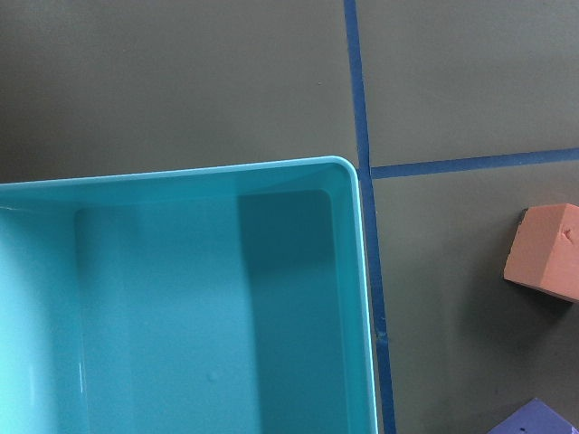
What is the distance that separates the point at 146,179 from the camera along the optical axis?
26.2cm

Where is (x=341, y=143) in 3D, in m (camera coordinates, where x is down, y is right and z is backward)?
(-0.064, 0.043, -0.353)

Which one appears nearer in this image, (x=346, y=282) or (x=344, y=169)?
(x=344, y=169)

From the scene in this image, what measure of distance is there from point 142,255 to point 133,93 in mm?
139

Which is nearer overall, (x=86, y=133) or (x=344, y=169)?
(x=344, y=169)

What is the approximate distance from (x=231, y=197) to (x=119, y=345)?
15.8 cm

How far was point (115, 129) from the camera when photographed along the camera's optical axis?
0.362 m

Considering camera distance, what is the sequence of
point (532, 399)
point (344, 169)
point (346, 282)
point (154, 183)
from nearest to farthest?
1. point (344, 169)
2. point (154, 183)
3. point (346, 282)
4. point (532, 399)

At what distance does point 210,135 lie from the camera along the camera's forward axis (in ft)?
1.175

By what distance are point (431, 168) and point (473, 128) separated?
0.156 feet

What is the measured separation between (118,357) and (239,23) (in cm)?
30.2

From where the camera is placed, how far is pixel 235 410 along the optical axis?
13.90 inches

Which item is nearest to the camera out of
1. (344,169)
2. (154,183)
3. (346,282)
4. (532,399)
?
(344,169)

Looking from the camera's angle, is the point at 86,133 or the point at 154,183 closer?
the point at 154,183

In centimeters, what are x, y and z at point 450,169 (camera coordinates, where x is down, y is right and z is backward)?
(-4.2, 13.4, -34.9)

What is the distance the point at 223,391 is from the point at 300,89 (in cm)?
26.3

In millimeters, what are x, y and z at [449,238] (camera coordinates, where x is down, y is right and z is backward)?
(15, 132, -349)

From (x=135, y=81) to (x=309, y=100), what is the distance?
0.495 ft

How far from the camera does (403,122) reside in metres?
0.351

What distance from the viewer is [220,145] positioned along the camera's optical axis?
35.8 centimetres

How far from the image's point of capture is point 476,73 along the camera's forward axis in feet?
1.145

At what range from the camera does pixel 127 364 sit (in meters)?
0.357

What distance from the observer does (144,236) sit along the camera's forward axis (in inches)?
14.10
